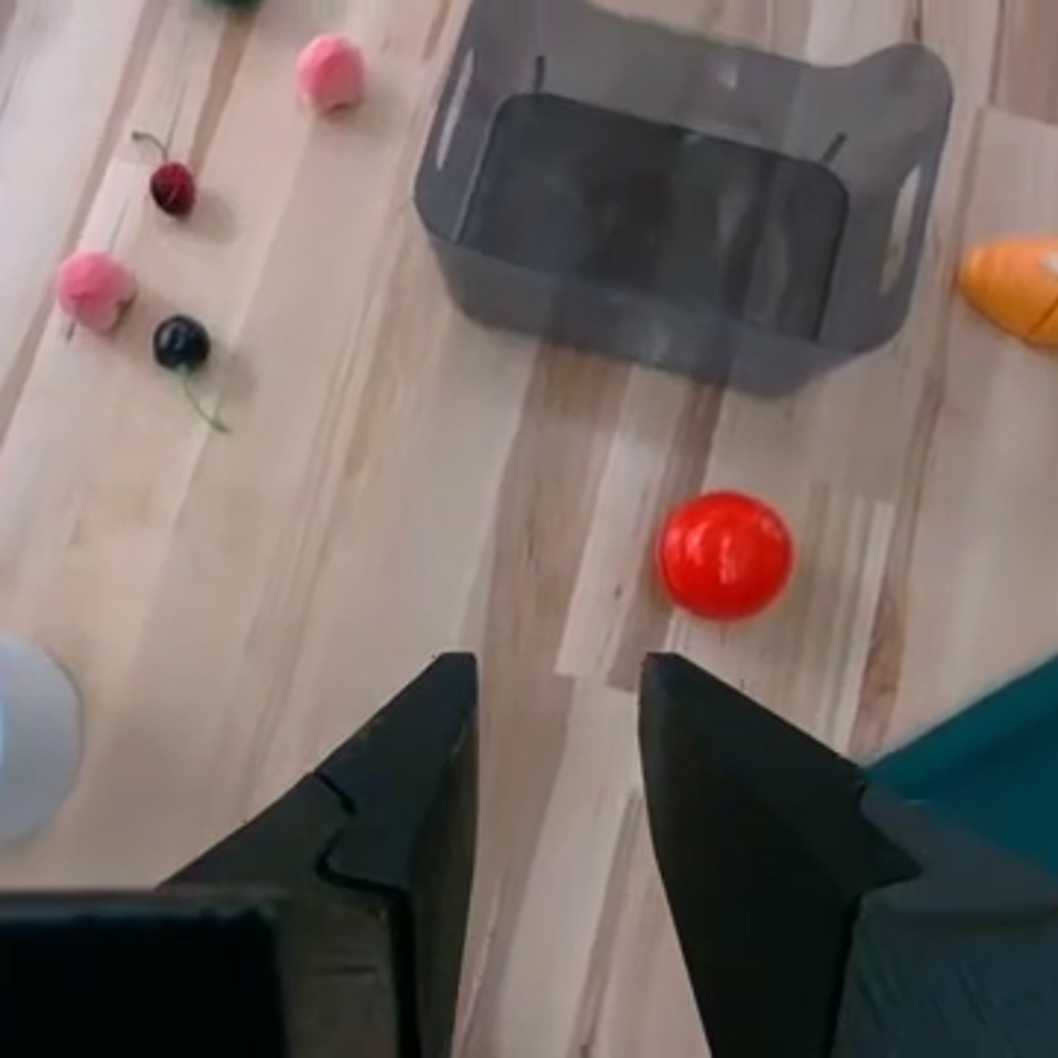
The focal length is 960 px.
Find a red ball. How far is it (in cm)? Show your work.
Position in the image: (727, 548)
Edge pixels: (659, 555), (794, 555)
Span in pixels = 794 - 659 = 135 px
True span ≈ 5.5 cm
Depth = focal length · true span / span in pixels = 960 · 5.5 / 135 = 39.1 cm
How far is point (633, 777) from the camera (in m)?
0.41
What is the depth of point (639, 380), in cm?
44.0
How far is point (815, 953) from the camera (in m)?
0.07
